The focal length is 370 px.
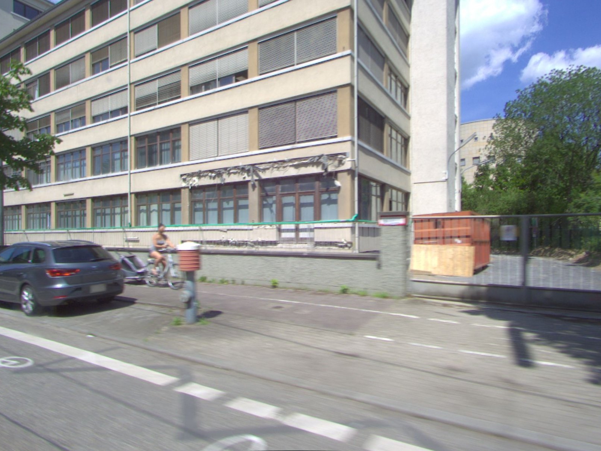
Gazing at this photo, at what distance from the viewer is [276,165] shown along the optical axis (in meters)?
21.0

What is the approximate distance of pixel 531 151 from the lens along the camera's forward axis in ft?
109

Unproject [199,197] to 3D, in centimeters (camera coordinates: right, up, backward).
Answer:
(-689, 183, -2492)

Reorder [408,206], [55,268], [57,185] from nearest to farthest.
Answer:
[55,268] < [408,206] < [57,185]

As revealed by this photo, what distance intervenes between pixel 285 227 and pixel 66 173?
24.3m

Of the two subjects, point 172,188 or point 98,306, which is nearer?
point 98,306

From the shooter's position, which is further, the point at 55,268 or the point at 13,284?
the point at 13,284

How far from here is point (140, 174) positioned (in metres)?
27.3

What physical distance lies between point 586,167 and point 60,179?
44.4 metres

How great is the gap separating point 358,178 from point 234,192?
774cm

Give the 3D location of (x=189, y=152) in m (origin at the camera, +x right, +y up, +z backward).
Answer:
(-7.51, 4.78, -24.83)

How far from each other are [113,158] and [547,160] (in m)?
35.5

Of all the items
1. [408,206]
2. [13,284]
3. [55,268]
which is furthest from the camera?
[408,206]

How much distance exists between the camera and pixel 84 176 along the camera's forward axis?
31.4m

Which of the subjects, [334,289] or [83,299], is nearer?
[83,299]

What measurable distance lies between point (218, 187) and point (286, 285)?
1516 cm

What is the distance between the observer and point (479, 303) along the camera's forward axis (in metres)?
7.88

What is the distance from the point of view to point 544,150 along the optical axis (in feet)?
91.5

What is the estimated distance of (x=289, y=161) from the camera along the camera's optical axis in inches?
811

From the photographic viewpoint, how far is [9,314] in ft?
24.4

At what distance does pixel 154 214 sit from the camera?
1068 inches

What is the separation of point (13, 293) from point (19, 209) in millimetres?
38045

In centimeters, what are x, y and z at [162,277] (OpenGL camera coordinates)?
(-396, -143, -1042)
